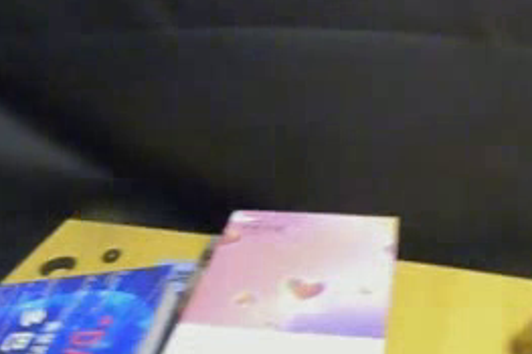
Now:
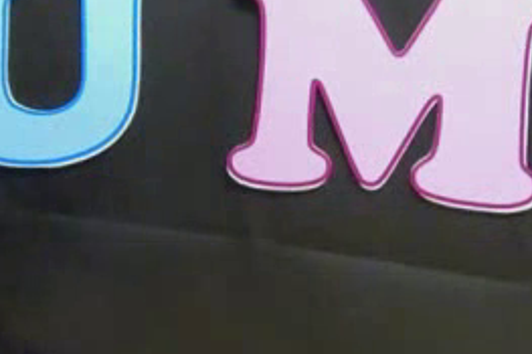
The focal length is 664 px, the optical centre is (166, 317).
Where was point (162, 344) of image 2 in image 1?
[389, 167]
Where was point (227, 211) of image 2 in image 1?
[454, 10]
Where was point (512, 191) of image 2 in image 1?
out of view
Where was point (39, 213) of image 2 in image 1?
[215, 30]
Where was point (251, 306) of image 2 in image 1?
[494, 122]
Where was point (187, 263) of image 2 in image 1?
[413, 76]
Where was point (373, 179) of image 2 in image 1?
out of view
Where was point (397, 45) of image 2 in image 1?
out of view
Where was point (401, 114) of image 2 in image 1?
out of view
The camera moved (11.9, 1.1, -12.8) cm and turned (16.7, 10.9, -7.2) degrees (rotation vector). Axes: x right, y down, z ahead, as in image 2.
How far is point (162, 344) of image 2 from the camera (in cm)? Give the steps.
In image 1: (389, 167)
Lens distortion: too large to triangulate
Depth: about 85.9 cm
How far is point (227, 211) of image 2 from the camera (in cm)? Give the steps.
In image 1: (454, 10)
Lens distortion: too large to triangulate
Depth: about 76.0 cm
